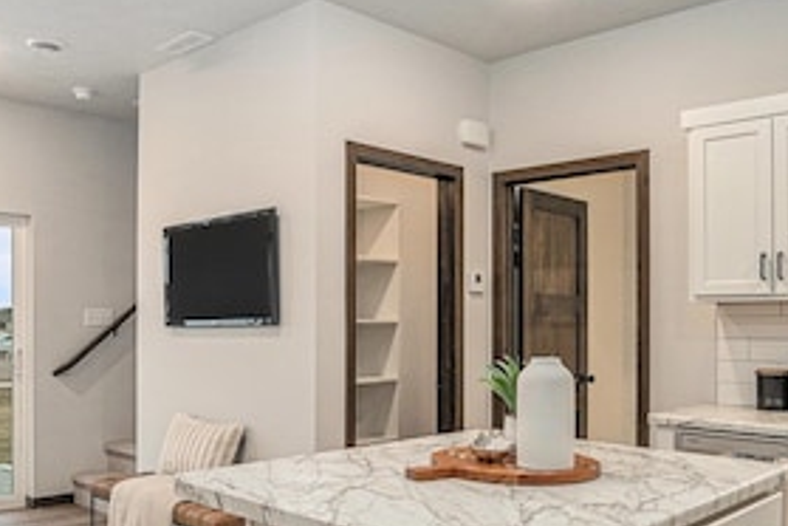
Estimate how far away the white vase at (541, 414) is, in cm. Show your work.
Edges: (546, 355), (545, 472)
Physical size ≈ 27.2 cm
Apparent size = √((546 - 545)² + (472 - 355)²) = 117 px
Focal length ≈ 800 px
Depth = focal length × physical size / apparent size = 800 × 27.2 / 117 = 186.0 cm
